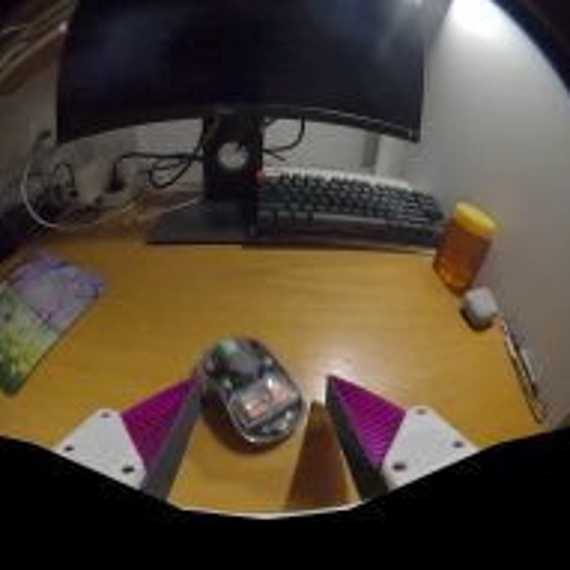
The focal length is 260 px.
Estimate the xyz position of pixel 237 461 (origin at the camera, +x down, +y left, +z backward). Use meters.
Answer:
(0.128, 0.032, -0.155)

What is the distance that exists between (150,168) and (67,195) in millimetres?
233

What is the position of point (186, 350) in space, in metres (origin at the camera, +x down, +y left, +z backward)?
(0.061, 0.090, -0.225)

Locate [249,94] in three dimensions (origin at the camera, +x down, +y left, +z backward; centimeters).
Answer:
(-23.9, 4.0, -26.0)

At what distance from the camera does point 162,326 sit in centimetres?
24.2

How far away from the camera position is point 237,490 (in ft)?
0.45

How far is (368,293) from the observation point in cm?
31.4

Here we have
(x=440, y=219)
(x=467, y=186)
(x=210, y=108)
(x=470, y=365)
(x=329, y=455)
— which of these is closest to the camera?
(x=329, y=455)

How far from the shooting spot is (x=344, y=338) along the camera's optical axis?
0.844ft

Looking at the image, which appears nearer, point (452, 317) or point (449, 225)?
point (452, 317)

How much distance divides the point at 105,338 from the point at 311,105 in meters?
0.37

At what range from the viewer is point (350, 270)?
347 millimetres

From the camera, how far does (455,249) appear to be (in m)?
0.32

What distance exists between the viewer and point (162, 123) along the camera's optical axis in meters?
0.46

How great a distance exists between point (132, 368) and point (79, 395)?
2.54 inches

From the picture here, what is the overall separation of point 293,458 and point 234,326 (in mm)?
139

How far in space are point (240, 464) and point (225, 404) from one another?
1.93 inches

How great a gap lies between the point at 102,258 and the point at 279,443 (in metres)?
0.34

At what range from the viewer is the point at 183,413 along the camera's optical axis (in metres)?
0.11

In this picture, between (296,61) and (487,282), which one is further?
(487,282)

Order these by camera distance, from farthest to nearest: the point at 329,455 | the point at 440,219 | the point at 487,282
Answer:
the point at 440,219, the point at 487,282, the point at 329,455

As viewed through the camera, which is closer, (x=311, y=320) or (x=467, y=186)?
(x=311, y=320)

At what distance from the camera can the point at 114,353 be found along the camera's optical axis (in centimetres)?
20.6
